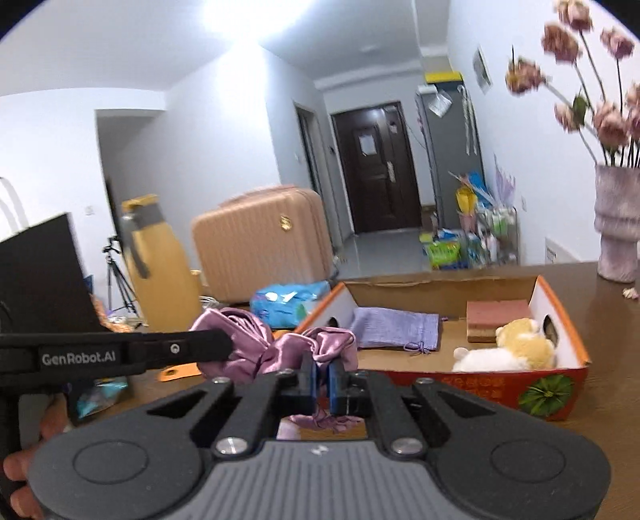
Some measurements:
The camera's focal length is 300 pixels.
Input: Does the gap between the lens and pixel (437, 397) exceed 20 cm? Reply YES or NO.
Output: NO
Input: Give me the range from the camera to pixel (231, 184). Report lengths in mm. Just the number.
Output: 2880
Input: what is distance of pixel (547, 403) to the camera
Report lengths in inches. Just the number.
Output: 8.0
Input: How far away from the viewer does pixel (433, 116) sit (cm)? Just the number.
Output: 246.5
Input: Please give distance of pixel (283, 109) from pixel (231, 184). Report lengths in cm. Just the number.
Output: 104.8
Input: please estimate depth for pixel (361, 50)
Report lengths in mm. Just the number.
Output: 2929
